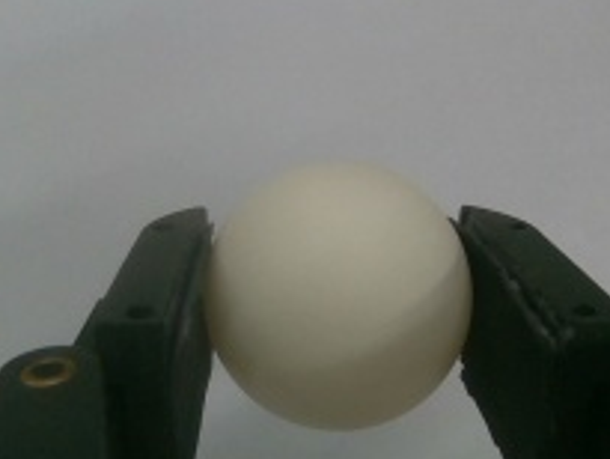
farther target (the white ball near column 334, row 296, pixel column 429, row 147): pixel column 429, row 147
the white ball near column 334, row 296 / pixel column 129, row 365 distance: 0.025 m
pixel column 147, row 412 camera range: 0.073 m
